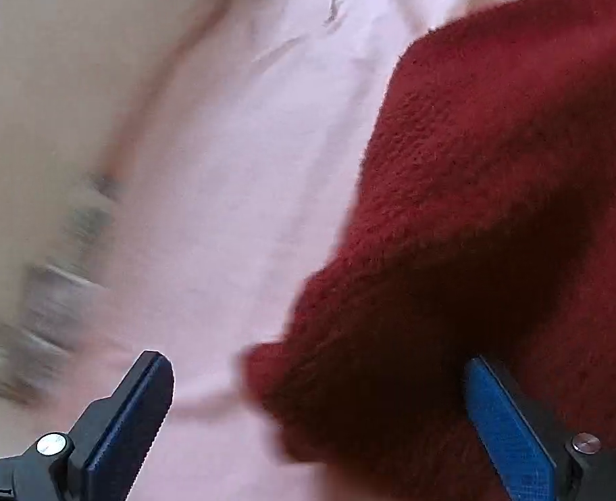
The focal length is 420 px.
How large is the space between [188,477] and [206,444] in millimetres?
27

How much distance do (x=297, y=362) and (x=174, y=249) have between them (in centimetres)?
29.9

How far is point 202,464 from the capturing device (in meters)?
0.223

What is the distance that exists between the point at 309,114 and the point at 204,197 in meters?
0.140

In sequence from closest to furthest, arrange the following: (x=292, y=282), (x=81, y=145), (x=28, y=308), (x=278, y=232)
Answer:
(x=292, y=282)
(x=278, y=232)
(x=28, y=308)
(x=81, y=145)

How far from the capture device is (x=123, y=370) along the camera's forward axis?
35.9 cm

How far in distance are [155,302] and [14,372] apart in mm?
380

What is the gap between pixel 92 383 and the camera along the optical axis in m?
0.401

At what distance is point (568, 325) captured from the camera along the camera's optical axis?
11.7 cm

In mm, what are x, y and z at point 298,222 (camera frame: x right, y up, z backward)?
(-6, 18, -269)

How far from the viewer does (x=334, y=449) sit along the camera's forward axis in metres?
0.137

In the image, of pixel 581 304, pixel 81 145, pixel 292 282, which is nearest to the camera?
pixel 581 304

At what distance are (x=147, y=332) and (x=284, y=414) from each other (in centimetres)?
26.6

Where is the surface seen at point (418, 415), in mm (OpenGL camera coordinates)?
(38, -57, -132)

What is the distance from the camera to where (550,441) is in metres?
0.069

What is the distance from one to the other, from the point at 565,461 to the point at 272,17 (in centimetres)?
64.2

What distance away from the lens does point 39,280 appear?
639 mm

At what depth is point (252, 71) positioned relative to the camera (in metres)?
0.489

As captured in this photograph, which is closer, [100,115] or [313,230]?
[313,230]

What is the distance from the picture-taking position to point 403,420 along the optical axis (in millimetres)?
133

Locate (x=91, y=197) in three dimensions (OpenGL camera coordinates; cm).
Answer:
(-40.3, 9.9, -69.7)

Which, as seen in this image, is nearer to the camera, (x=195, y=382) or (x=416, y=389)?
(x=416, y=389)

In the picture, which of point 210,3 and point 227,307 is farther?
point 210,3
